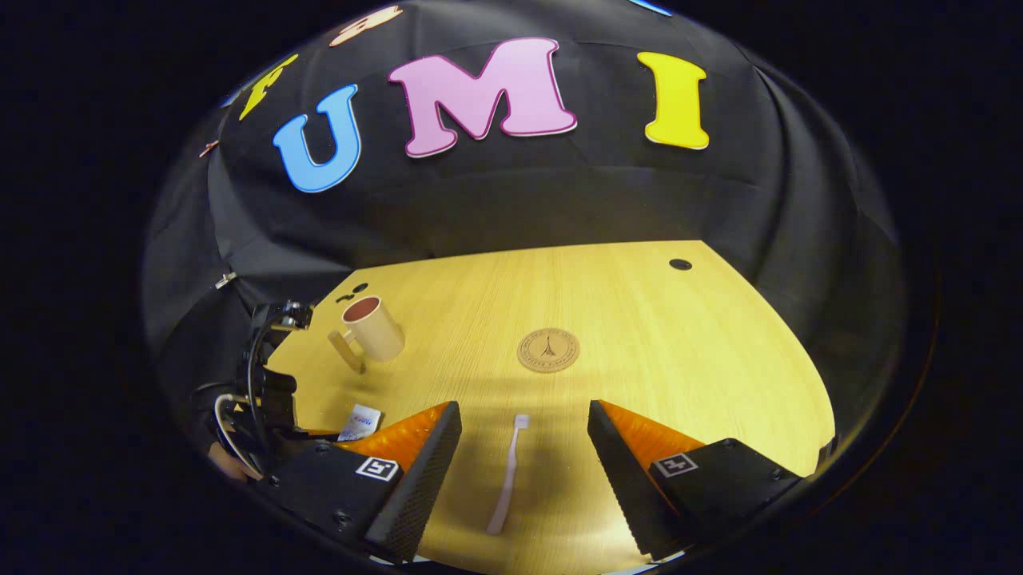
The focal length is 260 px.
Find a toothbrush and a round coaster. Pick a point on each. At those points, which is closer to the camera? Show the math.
Toothbrush: pixel (509, 475), depth: about 20.4 cm
Round coaster: pixel (548, 350), depth: about 35.6 cm
Compare the depths: 20.4 < 35.6
Answer: toothbrush
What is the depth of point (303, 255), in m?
0.642
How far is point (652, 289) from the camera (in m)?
0.428
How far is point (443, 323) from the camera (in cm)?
45.5
